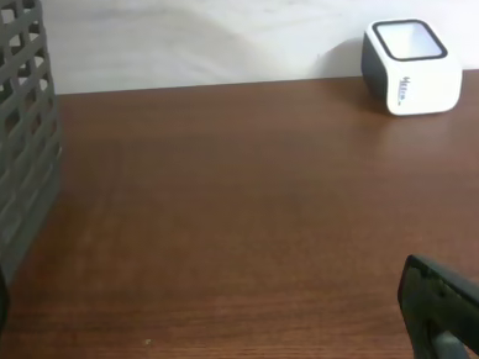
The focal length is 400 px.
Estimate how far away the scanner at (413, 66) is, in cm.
48.2
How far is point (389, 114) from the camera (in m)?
0.509
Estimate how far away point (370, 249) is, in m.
0.320
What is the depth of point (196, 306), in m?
0.286
